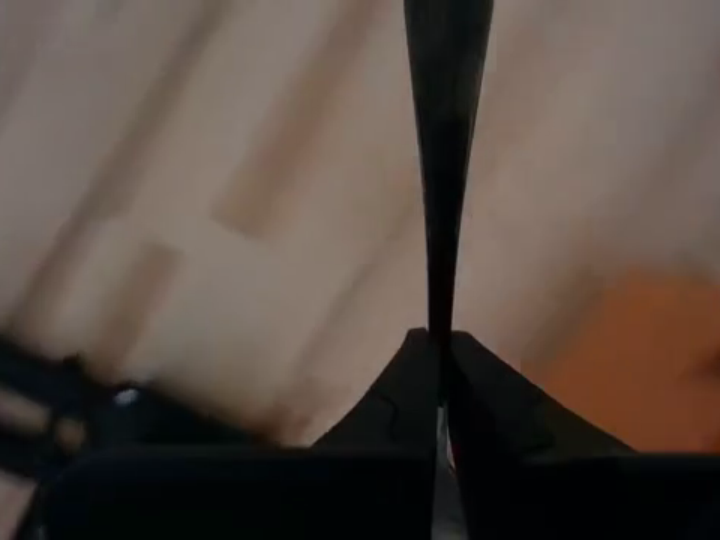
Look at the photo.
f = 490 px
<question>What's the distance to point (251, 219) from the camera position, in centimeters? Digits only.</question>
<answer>29.3</answer>
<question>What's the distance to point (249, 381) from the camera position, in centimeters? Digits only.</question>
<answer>32.2</answer>
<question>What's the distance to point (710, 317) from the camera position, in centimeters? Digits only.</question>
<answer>22.8</answer>
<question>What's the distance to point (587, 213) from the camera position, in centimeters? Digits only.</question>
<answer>29.5</answer>
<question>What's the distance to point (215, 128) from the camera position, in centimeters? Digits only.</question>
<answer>27.8</answer>
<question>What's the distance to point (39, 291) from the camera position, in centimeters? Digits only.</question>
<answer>30.2</answer>
